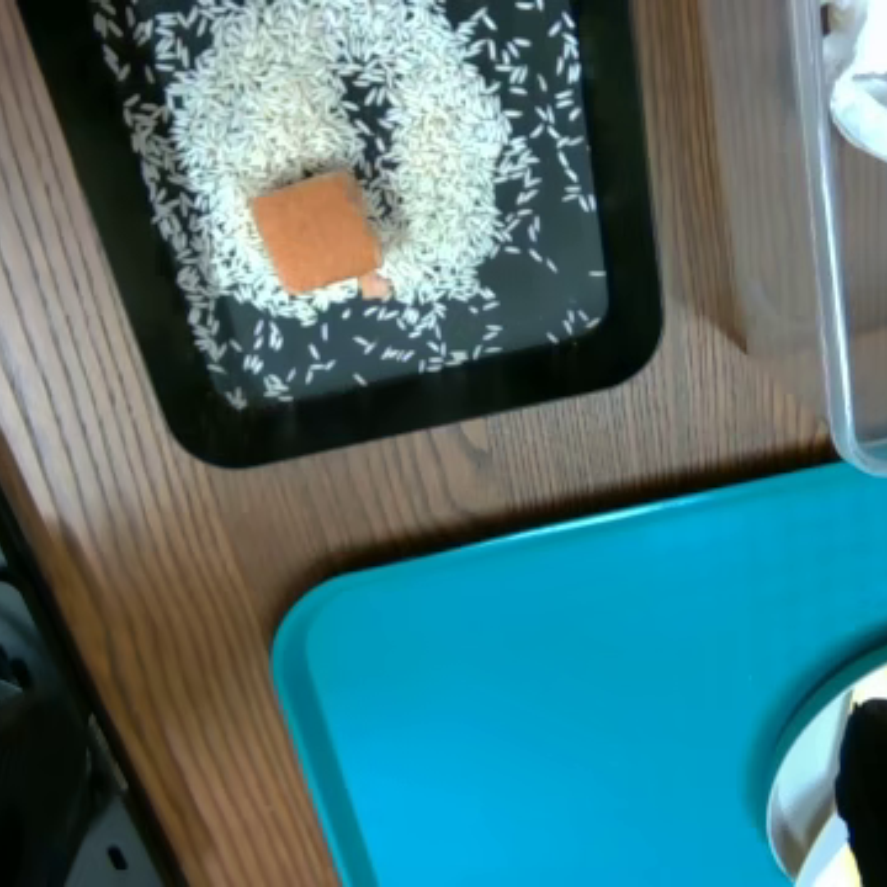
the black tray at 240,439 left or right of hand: left
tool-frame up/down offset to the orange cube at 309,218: 0.020 metres up
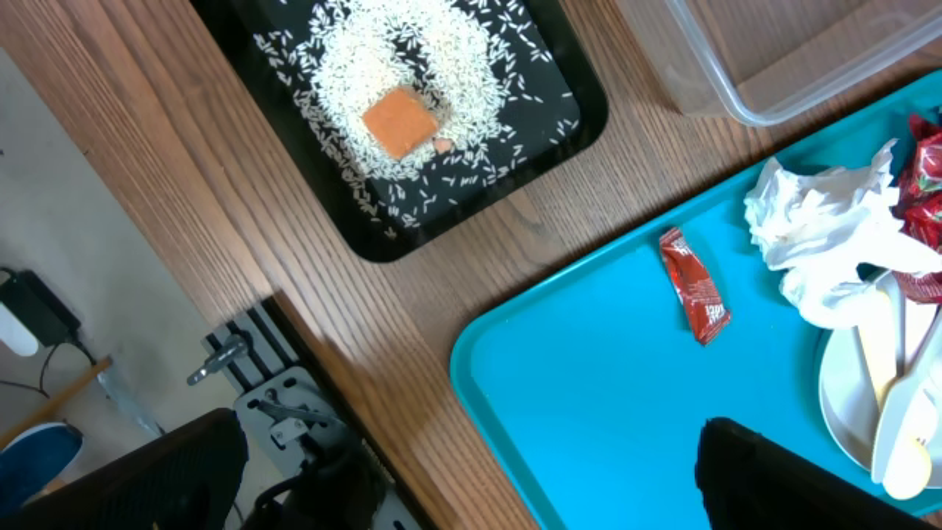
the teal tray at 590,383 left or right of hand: right
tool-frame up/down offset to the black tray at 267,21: 0.080 metres up
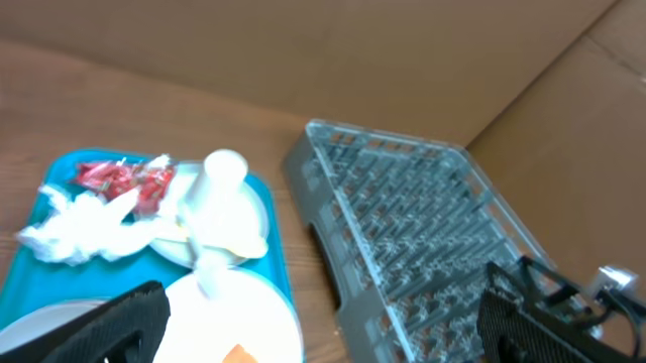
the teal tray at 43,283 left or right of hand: left
